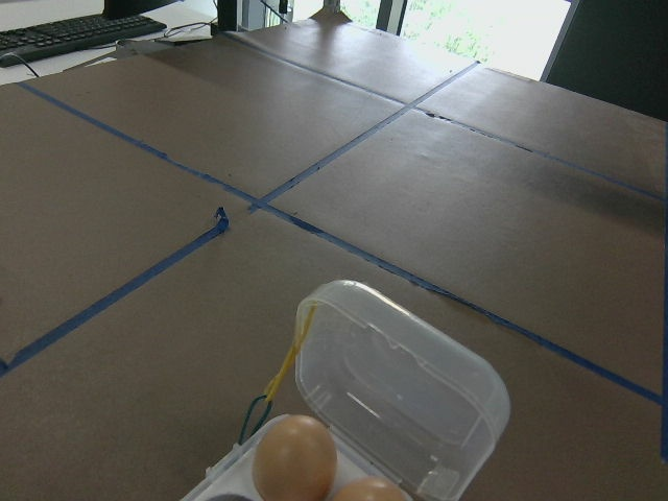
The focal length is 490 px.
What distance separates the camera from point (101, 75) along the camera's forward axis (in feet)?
2.269

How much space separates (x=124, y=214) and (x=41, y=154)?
0.466 feet

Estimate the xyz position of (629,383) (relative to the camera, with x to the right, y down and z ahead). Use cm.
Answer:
(23.5, 10.4, 38.5)

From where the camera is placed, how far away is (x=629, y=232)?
58.0 centimetres

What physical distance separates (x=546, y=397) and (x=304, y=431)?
0.702 ft

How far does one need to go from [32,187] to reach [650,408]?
568mm

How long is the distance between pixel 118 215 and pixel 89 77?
0.346 m

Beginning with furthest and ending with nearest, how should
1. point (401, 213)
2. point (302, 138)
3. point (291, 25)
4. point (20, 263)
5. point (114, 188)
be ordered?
1. point (291, 25)
2. point (302, 138)
3. point (401, 213)
4. point (114, 188)
5. point (20, 263)

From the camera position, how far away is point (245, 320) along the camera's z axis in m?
0.373

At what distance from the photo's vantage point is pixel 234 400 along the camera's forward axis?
319 mm

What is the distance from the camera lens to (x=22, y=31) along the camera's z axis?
101.1 cm

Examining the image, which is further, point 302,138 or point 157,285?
point 302,138

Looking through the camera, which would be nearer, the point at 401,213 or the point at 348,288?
the point at 348,288

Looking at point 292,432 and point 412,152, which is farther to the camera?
point 412,152

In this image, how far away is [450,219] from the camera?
538 mm

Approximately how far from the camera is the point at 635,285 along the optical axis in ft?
1.624

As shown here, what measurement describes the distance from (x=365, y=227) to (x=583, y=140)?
0.504 meters

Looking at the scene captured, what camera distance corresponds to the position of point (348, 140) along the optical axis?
65.4 cm

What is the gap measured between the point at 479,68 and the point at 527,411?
867mm

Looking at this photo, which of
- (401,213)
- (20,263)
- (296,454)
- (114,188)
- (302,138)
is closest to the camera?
(296,454)

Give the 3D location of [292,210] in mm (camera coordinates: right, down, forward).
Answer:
(-43, -44, 501)

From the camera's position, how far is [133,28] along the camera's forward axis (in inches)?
45.45

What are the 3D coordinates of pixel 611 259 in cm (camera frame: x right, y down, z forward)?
(30.0, 0.7, 52.6)
